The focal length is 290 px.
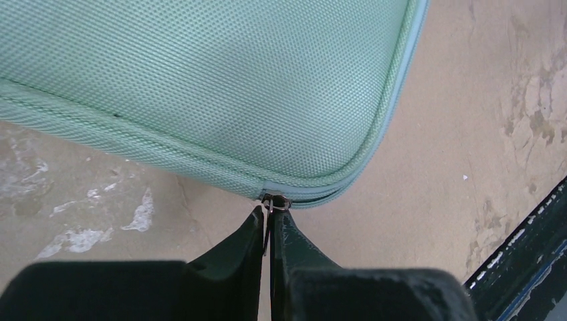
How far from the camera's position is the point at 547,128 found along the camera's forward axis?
32.8cm

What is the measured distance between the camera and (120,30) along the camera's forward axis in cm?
10.2

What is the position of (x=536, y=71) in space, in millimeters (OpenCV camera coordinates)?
(276, -101, 315)

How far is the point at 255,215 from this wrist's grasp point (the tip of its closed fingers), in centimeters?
1.9

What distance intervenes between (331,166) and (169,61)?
82mm

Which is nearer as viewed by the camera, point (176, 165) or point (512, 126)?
point (176, 165)

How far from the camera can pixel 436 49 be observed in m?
0.266

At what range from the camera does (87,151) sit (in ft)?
0.584

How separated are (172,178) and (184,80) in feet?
0.338

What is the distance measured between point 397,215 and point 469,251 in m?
0.106

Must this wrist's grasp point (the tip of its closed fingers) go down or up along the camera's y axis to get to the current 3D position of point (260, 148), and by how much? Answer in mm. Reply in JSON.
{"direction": "up", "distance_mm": 31}

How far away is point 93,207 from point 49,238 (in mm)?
30

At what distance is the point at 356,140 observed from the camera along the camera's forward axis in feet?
0.458

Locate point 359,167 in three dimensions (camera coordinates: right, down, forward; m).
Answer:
(0.035, 0.002, 0.141)

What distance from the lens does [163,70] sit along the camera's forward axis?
10.8 centimetres

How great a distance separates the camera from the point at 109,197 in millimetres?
184

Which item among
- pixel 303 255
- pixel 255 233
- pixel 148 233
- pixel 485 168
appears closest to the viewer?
pixel 303 255

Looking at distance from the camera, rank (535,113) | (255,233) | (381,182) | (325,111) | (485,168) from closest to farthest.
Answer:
(255,233) → (325,111) → (381,182) → (485,168) → (535,113)

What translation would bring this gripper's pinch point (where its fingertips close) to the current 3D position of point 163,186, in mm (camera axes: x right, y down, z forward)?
(-77, -9, 46)

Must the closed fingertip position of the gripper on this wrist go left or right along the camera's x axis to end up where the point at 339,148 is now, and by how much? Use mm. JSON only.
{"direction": "right", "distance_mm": 32}

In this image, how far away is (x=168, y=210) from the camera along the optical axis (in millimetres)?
196

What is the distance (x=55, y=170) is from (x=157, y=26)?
0.127m

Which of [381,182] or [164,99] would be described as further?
[381,182]

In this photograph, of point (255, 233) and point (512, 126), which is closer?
point (255, 233)

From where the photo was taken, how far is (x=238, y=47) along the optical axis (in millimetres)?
116

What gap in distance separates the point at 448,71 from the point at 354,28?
0.187 m

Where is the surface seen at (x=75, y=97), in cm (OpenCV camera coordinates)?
(-7.5, -2.3, 10.1)
